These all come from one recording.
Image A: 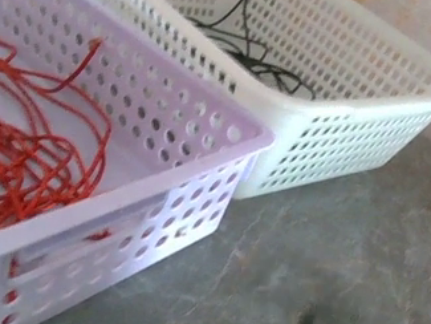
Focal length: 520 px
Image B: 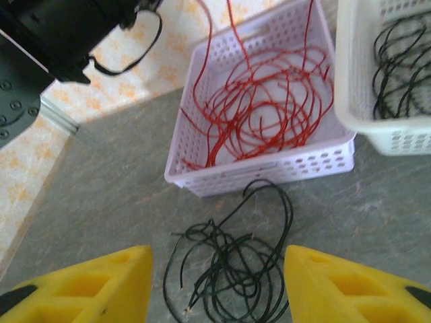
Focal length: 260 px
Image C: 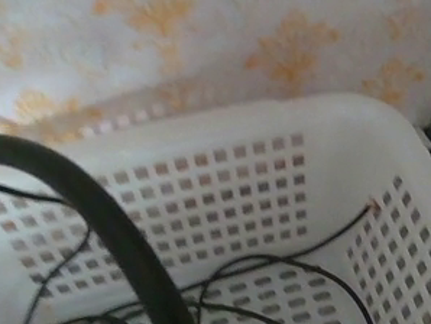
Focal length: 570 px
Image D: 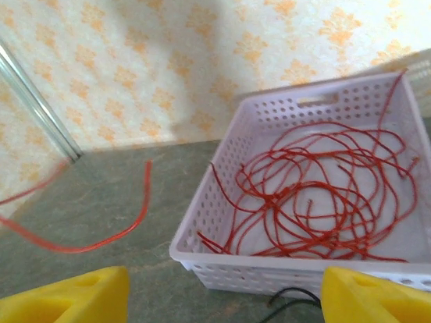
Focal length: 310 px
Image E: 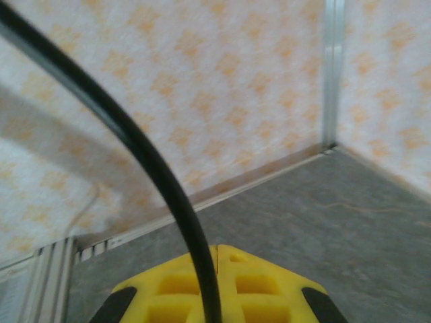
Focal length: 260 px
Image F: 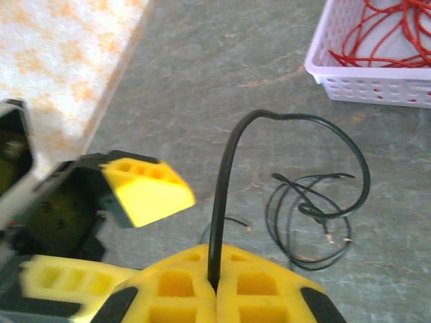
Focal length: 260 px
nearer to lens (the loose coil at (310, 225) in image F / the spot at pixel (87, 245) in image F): the spot at pixel (87, 245) in image F
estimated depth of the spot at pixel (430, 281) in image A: 14.5 inches
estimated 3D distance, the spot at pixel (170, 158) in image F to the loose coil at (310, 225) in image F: 10.1 inches
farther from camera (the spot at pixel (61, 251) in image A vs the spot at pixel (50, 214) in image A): the spot at pixel (61, 251) in image A
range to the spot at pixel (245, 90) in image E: 24.0 inches
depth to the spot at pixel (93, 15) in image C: 10.5 inches
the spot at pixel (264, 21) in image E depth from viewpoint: 21.5 inches
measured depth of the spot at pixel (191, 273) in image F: 2.8 inches
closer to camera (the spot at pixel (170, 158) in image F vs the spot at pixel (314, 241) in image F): the spot at pixel (314, 241) in image F
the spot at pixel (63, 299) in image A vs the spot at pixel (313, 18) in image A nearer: the spot at pixel (63, 299) in image A
